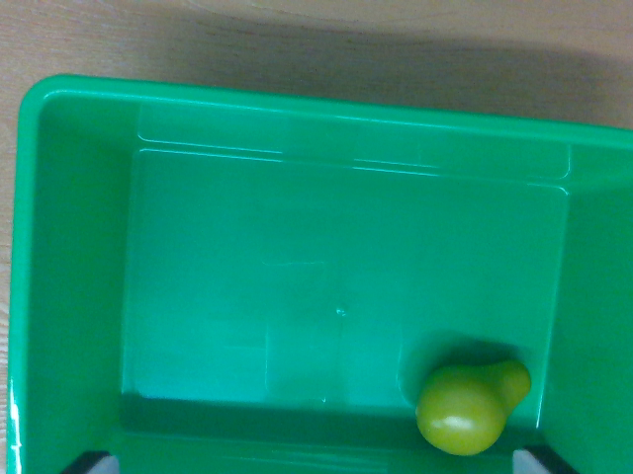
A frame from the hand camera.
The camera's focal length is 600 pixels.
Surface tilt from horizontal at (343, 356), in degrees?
About 3°
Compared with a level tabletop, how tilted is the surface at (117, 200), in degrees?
About 84°
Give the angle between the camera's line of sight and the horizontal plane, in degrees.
About 83°
